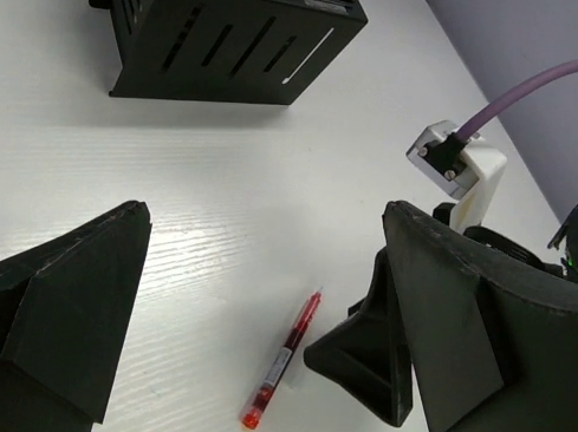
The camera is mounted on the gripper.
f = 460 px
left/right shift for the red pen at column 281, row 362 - right: 5 millimetres
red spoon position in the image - red spoon not found
